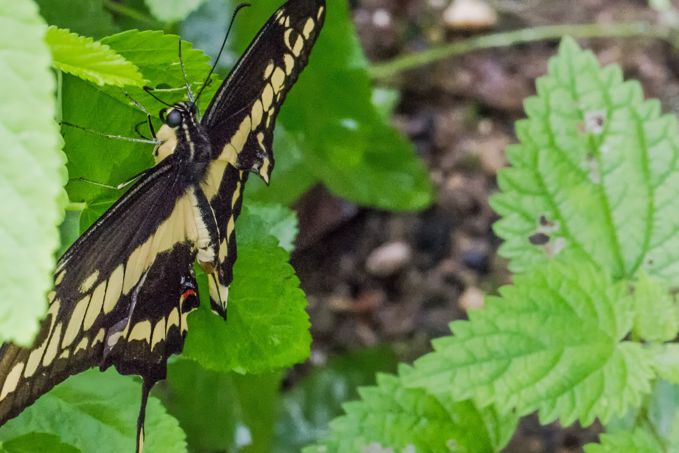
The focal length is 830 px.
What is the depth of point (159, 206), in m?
0.17
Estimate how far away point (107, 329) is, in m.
0.15
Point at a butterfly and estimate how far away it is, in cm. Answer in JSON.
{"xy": [161, 231], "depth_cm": 16.6}
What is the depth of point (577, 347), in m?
0.18
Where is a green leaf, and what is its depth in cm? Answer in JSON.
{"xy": [544, 349], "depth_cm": 17.9}
